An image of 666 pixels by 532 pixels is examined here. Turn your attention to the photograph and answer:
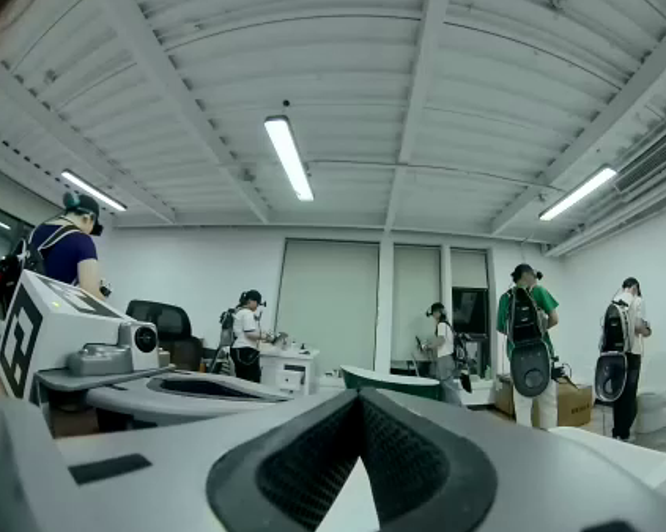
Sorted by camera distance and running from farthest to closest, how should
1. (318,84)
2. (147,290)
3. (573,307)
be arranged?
1. (147,290)
2. (573,307)
3. (318,84)

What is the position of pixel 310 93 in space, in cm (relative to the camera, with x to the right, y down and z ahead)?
(-21.5, -144.6, 176.7)

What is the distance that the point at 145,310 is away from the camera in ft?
3.395

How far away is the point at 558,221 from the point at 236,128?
4.606 meters

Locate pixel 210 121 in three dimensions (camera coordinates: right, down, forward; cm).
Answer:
(-126.6, -144.5, 210.6)

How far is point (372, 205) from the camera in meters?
3.405

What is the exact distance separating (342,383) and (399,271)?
6.376ft

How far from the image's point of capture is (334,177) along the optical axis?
9.398ft

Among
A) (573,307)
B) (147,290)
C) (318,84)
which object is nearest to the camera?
(318,84)

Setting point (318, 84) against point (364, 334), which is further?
point (364, 334)

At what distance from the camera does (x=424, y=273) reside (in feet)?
12.071

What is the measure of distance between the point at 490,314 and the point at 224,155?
14.321ft

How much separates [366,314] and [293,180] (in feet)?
7.258

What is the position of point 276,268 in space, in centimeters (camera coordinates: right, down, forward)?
(-91.3, 3.6, 381.2)

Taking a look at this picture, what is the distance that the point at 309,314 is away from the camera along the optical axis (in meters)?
3.677

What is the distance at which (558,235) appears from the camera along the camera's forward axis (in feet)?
10.193

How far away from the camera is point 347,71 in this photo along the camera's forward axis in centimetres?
153.7

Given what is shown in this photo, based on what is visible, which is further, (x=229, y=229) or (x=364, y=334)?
(x=229, y=229)

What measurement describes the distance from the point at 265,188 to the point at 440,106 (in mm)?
2428

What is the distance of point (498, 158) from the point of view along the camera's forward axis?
207.0 cm

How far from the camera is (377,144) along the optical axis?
7.374ft

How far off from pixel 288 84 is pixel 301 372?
2.935 metres
